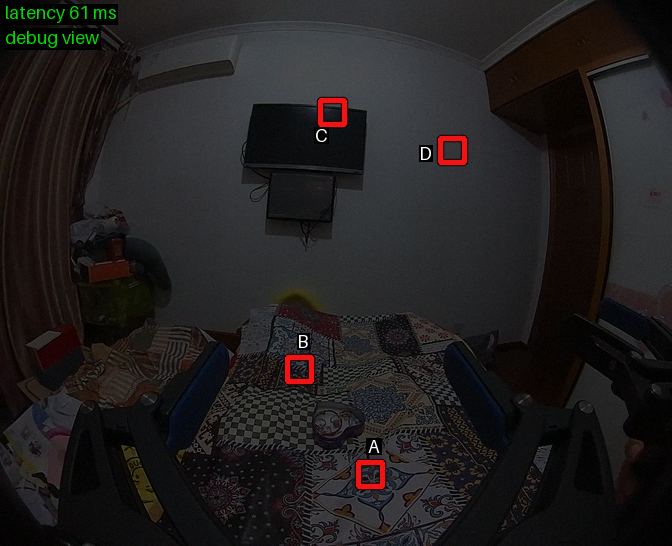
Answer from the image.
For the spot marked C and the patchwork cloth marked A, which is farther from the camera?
The spot marked C is the more distant one.

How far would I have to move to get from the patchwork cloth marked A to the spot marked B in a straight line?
I'd say 1.4 feet.

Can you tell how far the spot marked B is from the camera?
Approximately 2.2 feet.

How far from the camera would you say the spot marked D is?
5.2 feet or so.

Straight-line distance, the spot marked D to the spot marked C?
Best guess: 2.9 feet.

